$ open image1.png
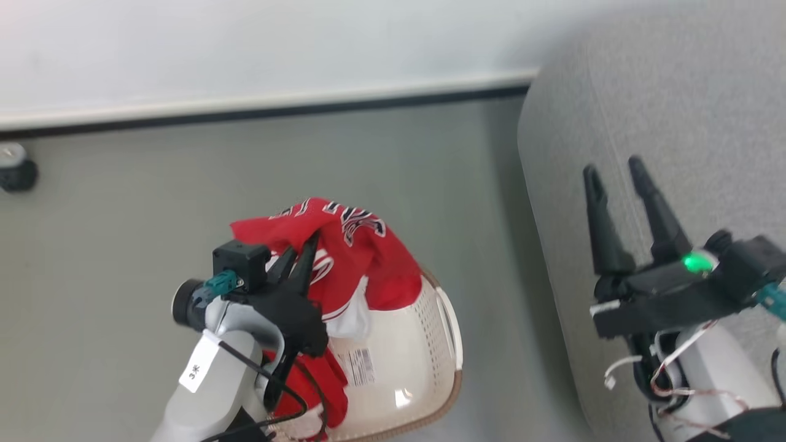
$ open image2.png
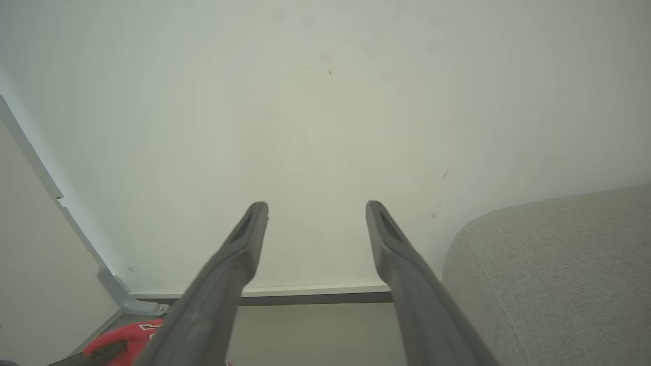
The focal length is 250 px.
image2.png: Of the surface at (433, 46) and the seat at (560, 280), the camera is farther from the surface at (433, 46).
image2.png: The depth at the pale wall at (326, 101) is 0.491 meters.
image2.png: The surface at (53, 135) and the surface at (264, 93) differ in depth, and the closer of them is the surface at (264, 93).
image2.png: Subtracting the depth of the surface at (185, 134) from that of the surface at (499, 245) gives -0.283 meters.
